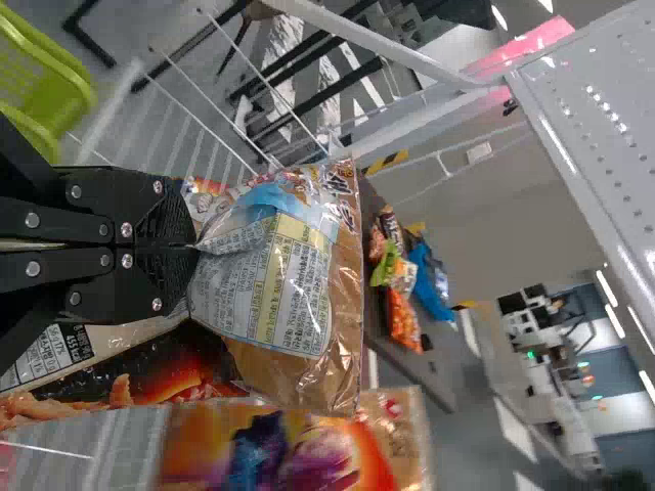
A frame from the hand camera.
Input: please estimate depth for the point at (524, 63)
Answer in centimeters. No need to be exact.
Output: About 46 cm.
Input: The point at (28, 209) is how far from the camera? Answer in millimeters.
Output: About 93 mm.
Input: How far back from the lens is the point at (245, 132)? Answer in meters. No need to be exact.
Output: About 2.45 m.
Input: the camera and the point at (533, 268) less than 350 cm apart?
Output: Yes.
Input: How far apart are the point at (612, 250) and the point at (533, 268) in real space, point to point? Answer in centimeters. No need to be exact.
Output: About 206 cm.
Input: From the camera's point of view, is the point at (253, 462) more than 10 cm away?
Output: Yes.
